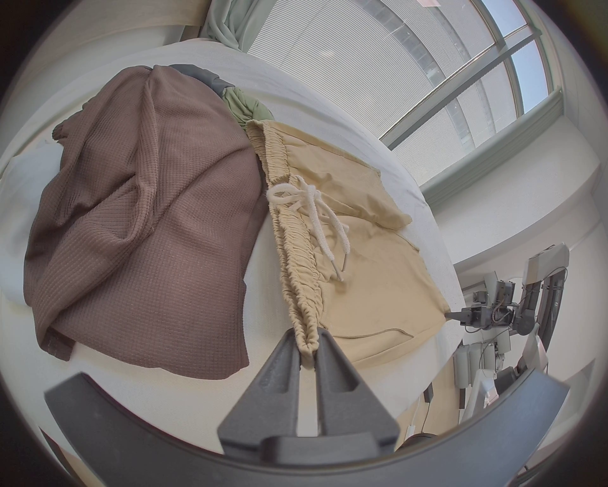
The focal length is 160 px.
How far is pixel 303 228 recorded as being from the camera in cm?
14.4

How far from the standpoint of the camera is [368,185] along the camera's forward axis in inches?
15.81

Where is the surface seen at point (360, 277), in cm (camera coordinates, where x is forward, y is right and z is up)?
(22.9, 8.2, -4.9)

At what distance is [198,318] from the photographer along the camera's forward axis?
0.094 metres

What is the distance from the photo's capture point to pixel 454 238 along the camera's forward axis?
1.495m

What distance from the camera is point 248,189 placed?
179 mm

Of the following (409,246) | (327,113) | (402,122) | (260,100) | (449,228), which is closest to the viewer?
(260,100)

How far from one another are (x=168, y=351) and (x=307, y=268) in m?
0.110

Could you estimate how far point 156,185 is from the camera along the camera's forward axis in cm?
10.0

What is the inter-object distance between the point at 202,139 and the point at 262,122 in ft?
0.329

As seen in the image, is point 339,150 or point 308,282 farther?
point 339,150

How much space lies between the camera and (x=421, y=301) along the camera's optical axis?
1.014ft

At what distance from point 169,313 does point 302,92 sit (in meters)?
0.878

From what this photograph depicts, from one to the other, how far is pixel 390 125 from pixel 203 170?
161.8cm

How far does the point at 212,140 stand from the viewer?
14.8 cm

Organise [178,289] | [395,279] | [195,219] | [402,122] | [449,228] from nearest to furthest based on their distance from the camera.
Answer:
1. [178,289]
2. [195,219]
3. [395,279]
4. [402,122]
5. [449,228]

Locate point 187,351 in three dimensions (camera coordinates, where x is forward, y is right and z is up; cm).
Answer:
(8.0, -7.6, -7.0)

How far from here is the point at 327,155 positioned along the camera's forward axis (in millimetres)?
331

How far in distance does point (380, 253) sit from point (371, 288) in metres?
0.089

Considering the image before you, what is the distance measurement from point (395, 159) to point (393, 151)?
205 millimetres

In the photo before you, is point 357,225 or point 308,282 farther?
point 357,225

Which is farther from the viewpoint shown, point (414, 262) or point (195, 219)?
point (414, 262)

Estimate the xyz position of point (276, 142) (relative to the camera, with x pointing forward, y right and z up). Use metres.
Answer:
(0.192, -0.036, 0.131)
